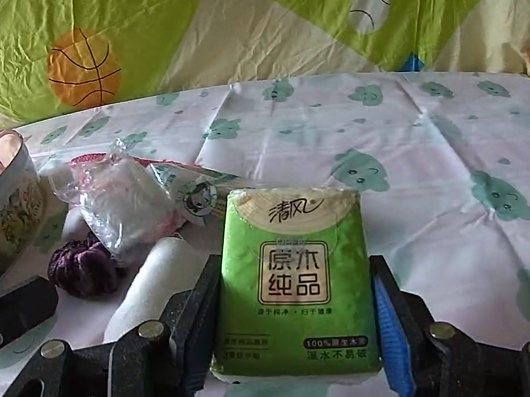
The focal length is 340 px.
To make 'the dark purple scrunchie near (83, 268) is ___ the camera than the green tissue pack near (297, 301)' true, which would you put in the blank, farther from or closer to?

Farther from

Suppose scene points in front of the lens get negative z values. Which object's z is the maximum of the two, the dark purple scrunchie near (83, 268) or the green tissue pack near (297, 301)?

The green tissue pack

When shrinking the frame from the right edge only, which survives the crop longest, the green tissue pack near (297, 301) or the dark purple scrunchie near (83, 268)?

The dark purple scrunchie

One statement says the dark purple scrunchie near (83, 268) is right of the image centre; another says it is left. Which should be accepted, the second or the first?

The second

